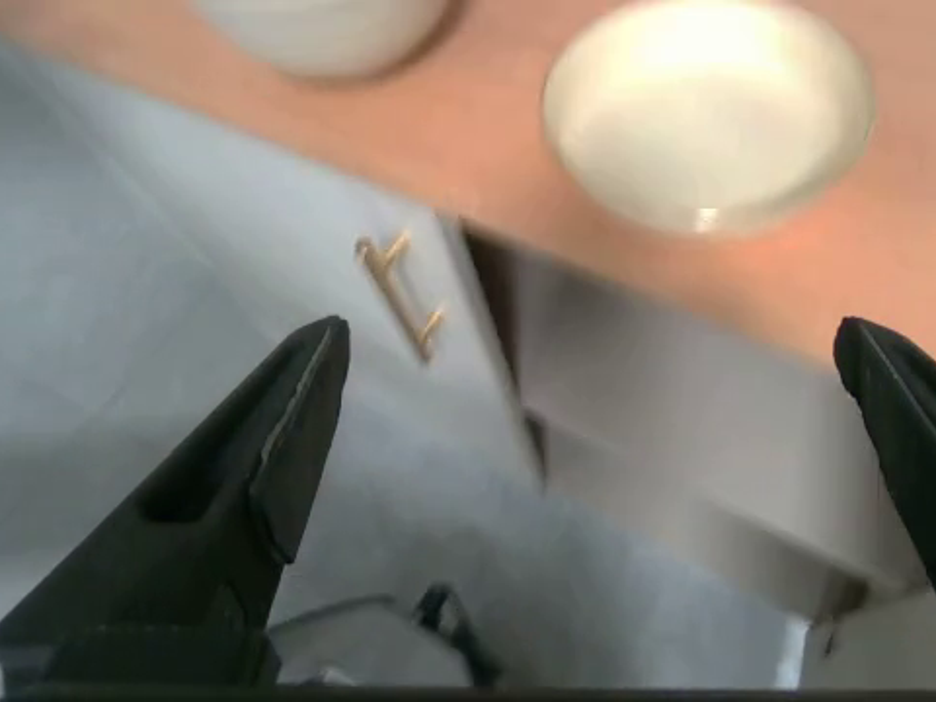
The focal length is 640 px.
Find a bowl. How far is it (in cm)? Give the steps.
Position in the image: (710, 90)
Edges: (543, 117), (872, 117)
Size in the image = 872 - 543 = 329 px
Real size ≈ 16.2 cm
Distance = focal length · real size / size in the image = 640 · 16.2 / 329 = 31.5 cm
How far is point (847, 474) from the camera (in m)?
0.591
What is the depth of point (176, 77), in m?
0.423
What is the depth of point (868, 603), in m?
0.651
